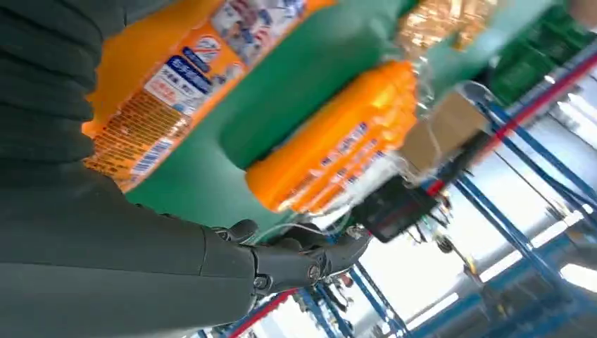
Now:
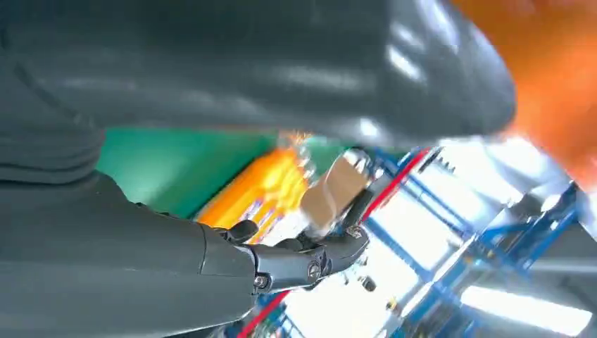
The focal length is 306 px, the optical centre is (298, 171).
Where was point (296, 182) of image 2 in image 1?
[406, 108]
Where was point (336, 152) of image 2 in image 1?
[450, 82]
